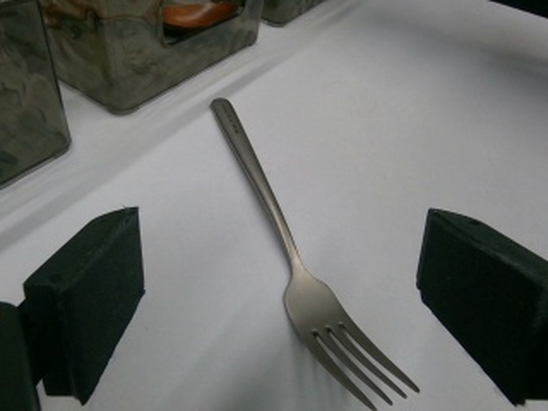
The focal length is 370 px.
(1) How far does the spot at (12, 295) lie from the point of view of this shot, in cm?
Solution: It's about 13.7 centimetres away.
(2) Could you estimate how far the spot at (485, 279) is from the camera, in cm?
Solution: 7.7 centimetres from the camera.
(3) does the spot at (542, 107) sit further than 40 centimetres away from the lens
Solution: no
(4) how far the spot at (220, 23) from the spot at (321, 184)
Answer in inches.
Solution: About 5.2 inches, straight-line.
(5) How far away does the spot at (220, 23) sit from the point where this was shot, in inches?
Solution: Roughly 9.8 inches from the viewpoint.
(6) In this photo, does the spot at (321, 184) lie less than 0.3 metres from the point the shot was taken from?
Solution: yes
